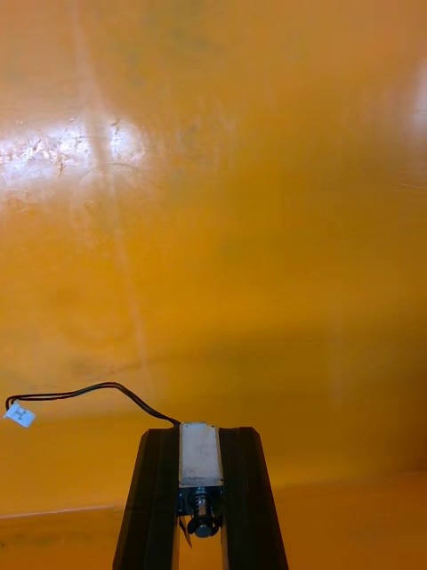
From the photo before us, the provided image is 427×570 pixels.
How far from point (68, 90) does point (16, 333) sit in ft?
0.288

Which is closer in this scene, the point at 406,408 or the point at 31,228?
the point at 31,228

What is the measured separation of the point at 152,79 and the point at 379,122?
0.073 meters

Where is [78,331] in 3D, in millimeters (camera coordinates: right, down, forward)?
(-48, 21, 132)

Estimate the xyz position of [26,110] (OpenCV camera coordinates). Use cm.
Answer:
(-5.6, -5.2, 10.8)

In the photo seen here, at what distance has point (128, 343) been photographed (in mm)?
134

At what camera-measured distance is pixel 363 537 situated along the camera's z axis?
140mm

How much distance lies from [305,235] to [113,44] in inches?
3.35

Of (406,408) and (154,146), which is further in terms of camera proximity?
(406,408)

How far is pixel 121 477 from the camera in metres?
0.156

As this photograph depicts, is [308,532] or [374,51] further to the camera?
[308,532]

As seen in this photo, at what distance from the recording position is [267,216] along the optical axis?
0.120m

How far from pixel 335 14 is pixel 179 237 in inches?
3.22

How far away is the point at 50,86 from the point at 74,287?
65 millimetres

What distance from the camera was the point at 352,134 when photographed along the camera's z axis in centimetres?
11.2

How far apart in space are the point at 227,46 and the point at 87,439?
0.513 feet

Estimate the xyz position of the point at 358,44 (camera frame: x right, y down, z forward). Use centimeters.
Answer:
(4.6, -7.0, 10.4)

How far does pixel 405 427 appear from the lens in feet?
0.489

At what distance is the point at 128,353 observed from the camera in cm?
13.5

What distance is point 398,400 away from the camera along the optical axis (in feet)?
0.475

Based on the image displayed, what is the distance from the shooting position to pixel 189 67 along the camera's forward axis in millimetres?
106
